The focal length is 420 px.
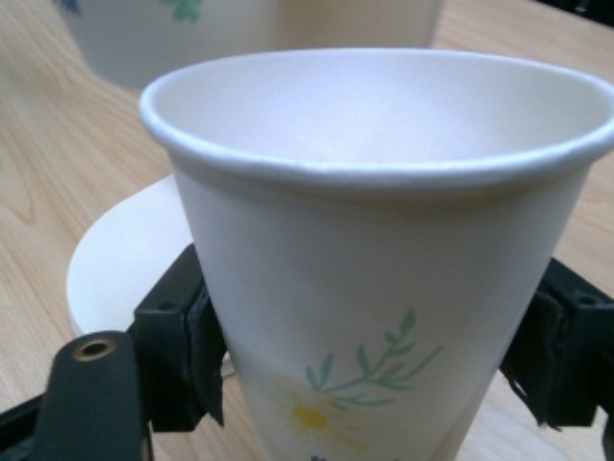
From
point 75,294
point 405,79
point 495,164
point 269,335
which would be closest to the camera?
point 495,164

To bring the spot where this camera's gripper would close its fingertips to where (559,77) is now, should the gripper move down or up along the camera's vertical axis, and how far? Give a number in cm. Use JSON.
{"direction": "up", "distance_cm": 3.2}

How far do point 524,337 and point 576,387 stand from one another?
12mm

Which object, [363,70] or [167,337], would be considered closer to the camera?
[167,337]

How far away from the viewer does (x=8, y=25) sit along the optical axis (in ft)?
1.105

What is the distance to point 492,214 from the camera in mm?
43

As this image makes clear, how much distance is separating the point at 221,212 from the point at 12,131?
26.4 centimetres

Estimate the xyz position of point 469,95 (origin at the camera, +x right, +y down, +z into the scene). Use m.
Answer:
(0.033, -0.028, 0.084)

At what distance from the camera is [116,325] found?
0.158 meters

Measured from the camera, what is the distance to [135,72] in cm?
10.3

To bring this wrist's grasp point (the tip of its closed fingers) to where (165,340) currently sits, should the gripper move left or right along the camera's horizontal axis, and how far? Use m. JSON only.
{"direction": "left", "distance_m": 0.036}

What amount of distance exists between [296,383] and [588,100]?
0.204 feet

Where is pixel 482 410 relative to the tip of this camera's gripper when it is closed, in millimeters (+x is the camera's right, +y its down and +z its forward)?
(52, 60, 39)

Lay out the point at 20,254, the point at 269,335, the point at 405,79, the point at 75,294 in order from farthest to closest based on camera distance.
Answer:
the point at 20,254 > the point at 75,294 > the point at 405,79 > the point at 269,335

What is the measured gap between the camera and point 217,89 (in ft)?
0.259

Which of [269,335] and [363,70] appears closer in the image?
[269,335]

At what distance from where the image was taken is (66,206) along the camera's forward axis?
212mm

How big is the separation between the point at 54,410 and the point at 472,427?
13.9 centimetres

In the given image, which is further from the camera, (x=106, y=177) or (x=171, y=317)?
(x=106, y=177)

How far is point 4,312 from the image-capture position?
172 millimetres

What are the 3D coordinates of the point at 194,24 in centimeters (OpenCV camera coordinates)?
(-2.3, -4.3, 8.7)

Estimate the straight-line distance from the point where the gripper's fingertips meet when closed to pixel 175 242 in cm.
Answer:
10.1

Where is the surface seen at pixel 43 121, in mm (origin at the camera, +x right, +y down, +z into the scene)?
(-160, -66, 257)

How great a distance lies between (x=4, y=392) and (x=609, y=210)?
11.42 inches

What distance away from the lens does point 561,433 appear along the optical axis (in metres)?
0.145

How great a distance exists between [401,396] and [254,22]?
2.84 inches

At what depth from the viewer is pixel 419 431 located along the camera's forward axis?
71 mm
